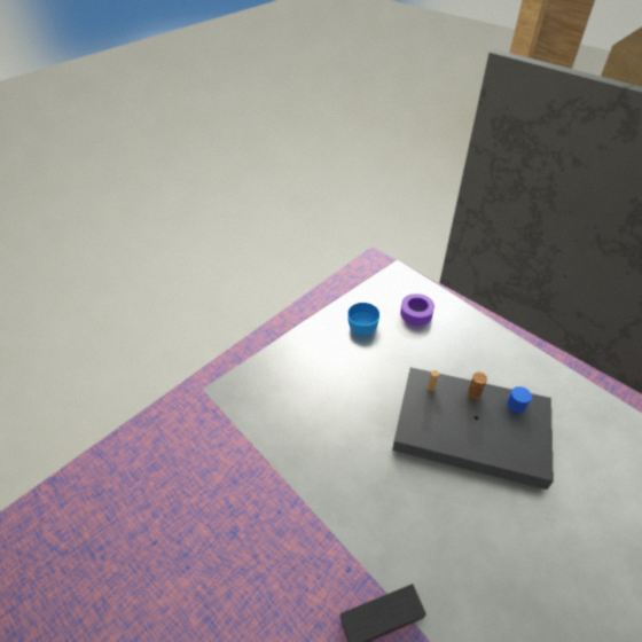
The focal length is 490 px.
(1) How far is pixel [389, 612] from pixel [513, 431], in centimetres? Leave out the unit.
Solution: 25.4
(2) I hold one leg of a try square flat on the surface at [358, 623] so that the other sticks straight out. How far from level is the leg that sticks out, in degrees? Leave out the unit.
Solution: 90
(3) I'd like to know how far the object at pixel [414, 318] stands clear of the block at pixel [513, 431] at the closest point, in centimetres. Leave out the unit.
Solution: 9.9
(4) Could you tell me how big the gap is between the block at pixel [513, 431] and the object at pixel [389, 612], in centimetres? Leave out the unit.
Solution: 14.6
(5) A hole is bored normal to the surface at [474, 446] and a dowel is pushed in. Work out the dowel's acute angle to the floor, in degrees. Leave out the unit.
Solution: 90
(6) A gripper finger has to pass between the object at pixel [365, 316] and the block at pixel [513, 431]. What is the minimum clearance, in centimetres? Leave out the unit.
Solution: 8.9
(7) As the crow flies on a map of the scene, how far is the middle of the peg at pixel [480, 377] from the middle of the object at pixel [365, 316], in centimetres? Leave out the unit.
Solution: 19.7
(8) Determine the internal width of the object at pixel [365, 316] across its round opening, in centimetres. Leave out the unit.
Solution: 4.7
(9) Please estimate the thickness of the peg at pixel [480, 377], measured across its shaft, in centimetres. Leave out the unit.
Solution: 1.8
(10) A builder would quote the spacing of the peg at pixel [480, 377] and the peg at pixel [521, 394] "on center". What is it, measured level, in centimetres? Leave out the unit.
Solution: 5.3
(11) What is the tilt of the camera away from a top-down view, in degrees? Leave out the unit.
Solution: 43
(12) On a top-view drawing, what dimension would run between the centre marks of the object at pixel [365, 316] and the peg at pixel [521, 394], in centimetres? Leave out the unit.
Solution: 24.5
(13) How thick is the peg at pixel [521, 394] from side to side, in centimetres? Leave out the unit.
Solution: 2.4
